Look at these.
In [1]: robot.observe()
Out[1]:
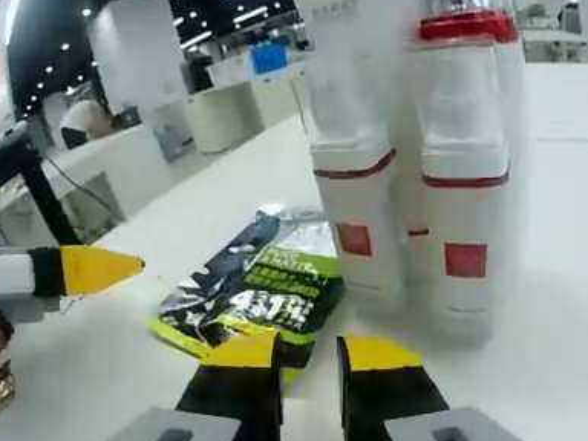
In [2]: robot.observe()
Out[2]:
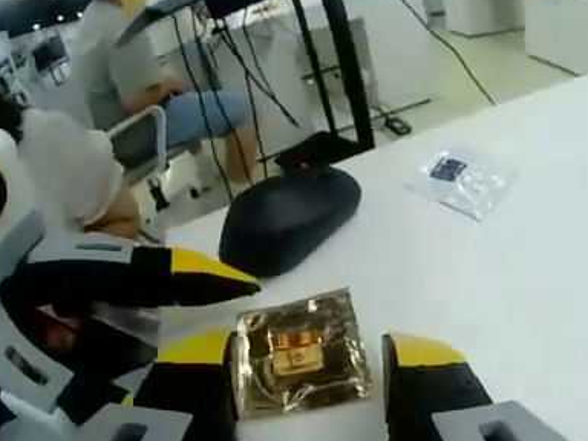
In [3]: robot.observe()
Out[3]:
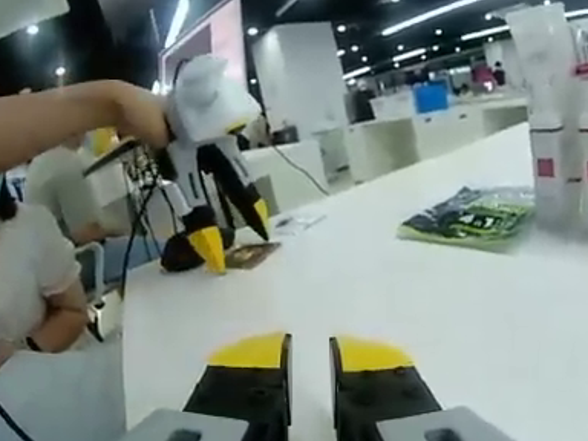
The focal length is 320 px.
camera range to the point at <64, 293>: 0.533 meters
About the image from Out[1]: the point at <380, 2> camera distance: 0.093 meters
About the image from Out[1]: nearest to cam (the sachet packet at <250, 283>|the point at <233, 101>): the sachet packet at <250, 283>
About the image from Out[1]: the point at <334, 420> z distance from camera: 0.115 meters
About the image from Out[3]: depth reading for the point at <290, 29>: 4.280 meters
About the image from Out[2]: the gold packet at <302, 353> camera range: 0.150 meters
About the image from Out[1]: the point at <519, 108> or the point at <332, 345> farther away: the point at <332, 345>
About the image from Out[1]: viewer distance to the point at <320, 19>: 0.103 meters
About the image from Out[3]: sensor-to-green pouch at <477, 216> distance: 0.267 meters
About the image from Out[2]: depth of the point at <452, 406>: 0.064 meters
